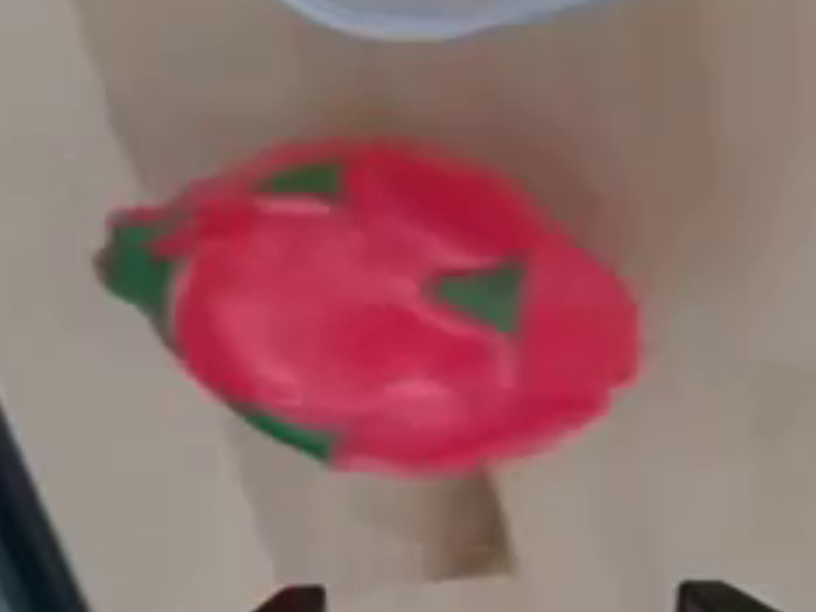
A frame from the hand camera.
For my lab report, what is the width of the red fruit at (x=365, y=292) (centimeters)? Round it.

6 centimetres

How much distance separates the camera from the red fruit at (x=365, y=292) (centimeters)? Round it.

15 centimetres

